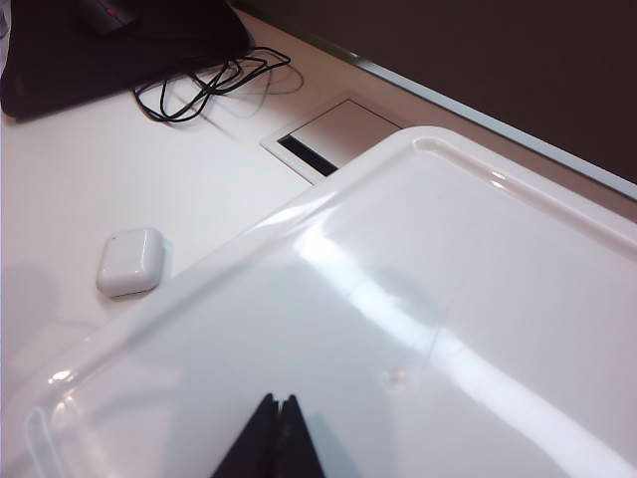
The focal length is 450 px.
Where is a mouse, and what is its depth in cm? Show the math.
Location: (105, 17)
Edge pixels: (80, 17), (138, 17)
Size in the image = 138 - 80 = 58 px
Real size ≈ 7.9 cm
Depth = focal length · real size / size in the image = 450 · 7.9 / 58 = 61.3 cm
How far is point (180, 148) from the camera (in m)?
0.444
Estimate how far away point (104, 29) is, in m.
0.568
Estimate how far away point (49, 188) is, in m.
0.427
